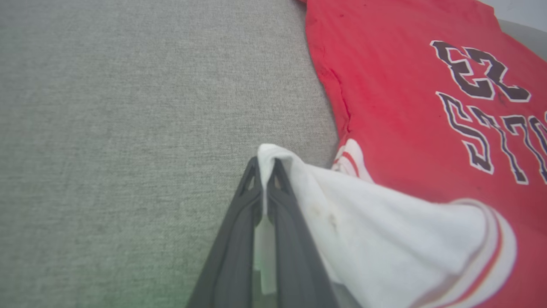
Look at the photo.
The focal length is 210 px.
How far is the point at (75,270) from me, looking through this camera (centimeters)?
about 8.3 centimeters
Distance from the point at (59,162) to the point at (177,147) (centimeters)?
about 5.9 centimeters
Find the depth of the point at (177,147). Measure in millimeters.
about 115 millimeters
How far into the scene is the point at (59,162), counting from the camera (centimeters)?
about 10.2 centimeters
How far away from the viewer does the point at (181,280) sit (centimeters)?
about 8.8 centimeters
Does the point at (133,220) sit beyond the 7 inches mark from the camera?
no
